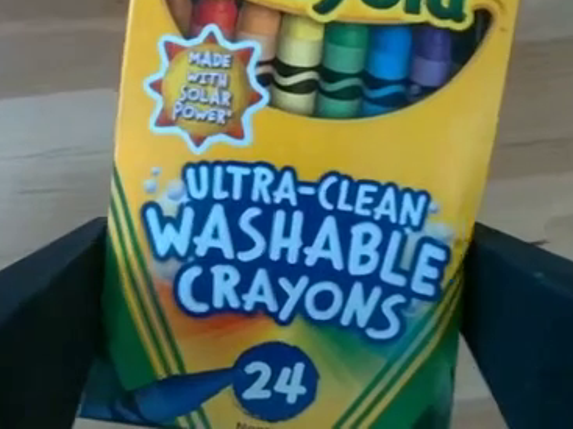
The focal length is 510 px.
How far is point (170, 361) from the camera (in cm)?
8.6
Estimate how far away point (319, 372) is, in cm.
8.6
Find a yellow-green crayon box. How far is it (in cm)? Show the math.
Pixel: (292, 216)
Opposite edges: (116, 159), (475, 214)
Apparent size = sqrt((475 - 116)^2 + (214 - 159)^2) = 363 px
Real size ≈ 6.2 cm
Depth = focal length * real size / apparent size = 510 * 6.2 / 363 = 8.7 cm
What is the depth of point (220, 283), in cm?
8.5
